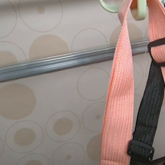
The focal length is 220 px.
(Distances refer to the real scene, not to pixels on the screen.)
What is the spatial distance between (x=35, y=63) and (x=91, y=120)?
0.254 meters

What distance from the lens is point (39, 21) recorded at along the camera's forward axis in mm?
582

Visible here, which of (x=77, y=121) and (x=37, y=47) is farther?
(x=77, y=121)

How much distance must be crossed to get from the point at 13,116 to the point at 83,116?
0.200 metres

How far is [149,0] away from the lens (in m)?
0.207

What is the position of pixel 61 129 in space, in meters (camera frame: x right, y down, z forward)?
(-0.056, 0.133, 0.719)

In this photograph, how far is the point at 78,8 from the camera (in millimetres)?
581

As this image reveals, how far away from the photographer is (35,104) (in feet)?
2.210

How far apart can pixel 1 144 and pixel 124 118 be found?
54.2 cm

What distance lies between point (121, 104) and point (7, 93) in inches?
18.31

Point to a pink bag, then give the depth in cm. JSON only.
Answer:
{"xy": [118, 106], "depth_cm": 24.9}

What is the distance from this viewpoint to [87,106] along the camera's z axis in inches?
27.70

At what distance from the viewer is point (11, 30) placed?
0.584m

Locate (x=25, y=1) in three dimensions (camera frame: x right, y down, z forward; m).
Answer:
(-0.133, -0.188, 0.560)

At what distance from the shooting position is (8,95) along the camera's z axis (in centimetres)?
64.9

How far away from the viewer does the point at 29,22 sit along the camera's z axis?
0.581m

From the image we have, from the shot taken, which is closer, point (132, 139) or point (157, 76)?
point (157, 76)

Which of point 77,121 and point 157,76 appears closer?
point 157,76
